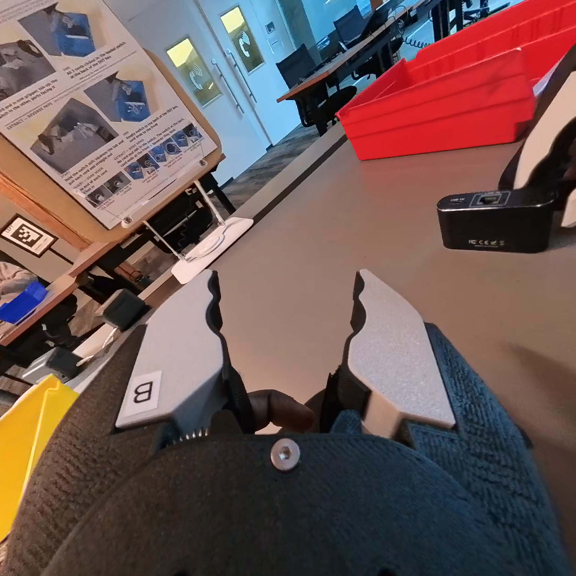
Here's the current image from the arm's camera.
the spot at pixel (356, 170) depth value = 50 cm
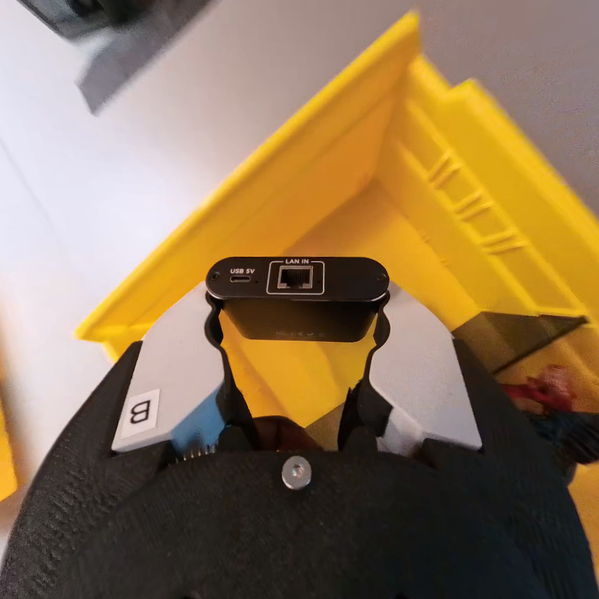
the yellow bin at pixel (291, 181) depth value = 14 cm
